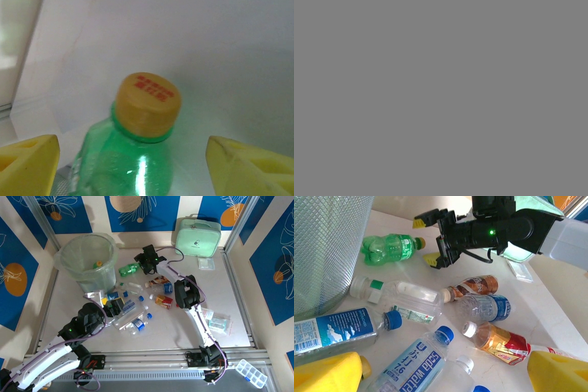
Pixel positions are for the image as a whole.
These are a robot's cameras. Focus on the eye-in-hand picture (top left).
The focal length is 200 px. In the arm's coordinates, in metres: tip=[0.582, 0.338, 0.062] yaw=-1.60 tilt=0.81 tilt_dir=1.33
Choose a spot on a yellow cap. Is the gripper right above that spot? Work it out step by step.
Yellow cap: at (146, 105)
Where the gripper would land: (133, 145)
Error right in the picture ≈ 0.006 m
Error up in the picture ≈ 0.023 m
Picture right, in the arm's axes = (cos(yaw), sin(yaw)) = (cos(-1.60), sin(-1.60)) = (-0.029, -1.000)
Picture up, in the arm's axes = (-sin(yaw), cos(yaw)) = (1.000, -0.029)
Move = error right × picture right + error up × picture up = 0.006 × (-0.029, -1.000) + 0.023 × (1.000, -0.029) = (0.023, -0.007) m
Goal = tip + move = (0.582, 0.338) + (0.023, -0.007) = (0.605, 0.331) m
Distance to move = √(0.023² + (-0.007)²) = 0.024 m
Lined up (within 0.02 m)? 0.024 ≥ 0.02, so no
